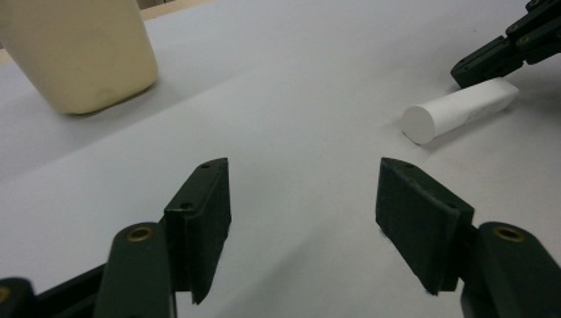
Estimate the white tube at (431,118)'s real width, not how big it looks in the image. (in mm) 24 mm
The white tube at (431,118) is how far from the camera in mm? 184 mm
